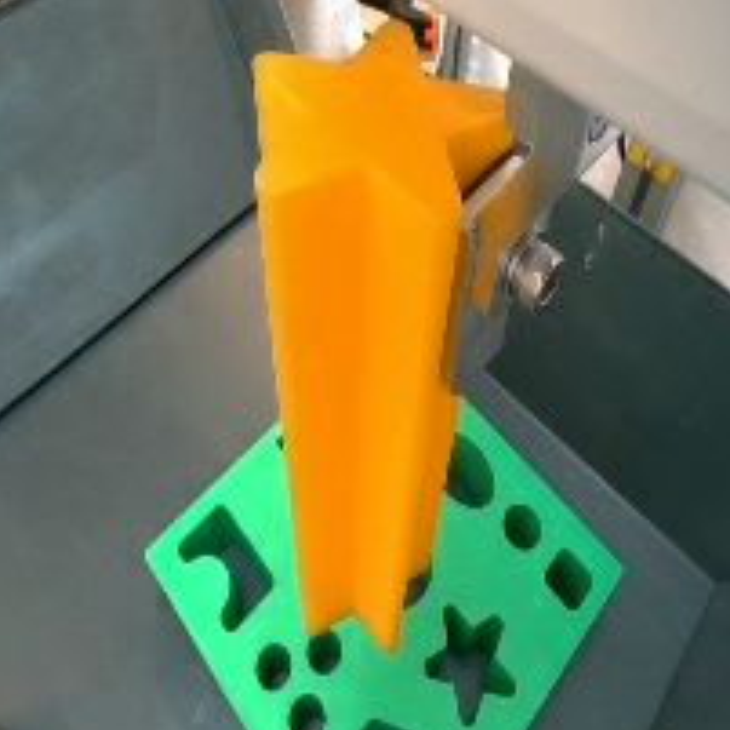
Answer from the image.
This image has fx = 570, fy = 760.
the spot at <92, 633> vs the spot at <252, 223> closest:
spot at <92, 633>
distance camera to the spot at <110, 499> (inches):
18
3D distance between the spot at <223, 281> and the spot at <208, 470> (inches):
6
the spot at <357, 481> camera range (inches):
7
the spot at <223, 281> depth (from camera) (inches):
22
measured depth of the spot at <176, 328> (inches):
21
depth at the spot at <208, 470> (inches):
18
